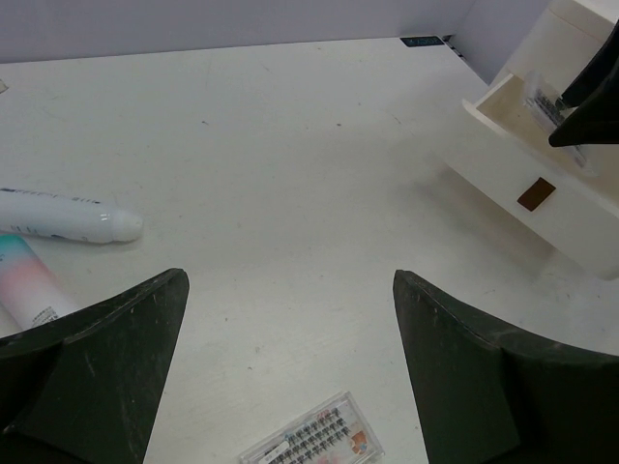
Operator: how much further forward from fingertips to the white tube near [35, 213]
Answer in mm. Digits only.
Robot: 169
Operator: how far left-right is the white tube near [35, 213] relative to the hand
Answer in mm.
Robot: left 260
